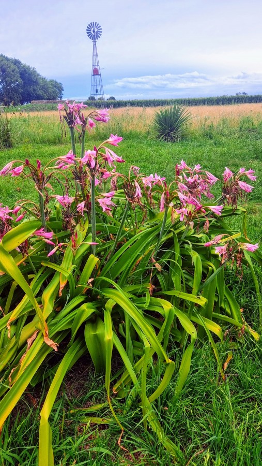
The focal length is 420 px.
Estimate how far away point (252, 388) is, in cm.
187.8
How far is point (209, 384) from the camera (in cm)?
183.5
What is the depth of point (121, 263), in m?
2.06
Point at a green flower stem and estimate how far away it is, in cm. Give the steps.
Location: (93, 214)
Opposite edges: (93, 174), (94, 255)
Size in the image = √((94 - 93)² + (255 - 174)²) = 81 px
Actual size ≈ 36.0 cm
Depth = focal length × actual size / size in the image = 420 × 36.0 / 81 = 186.7 cm
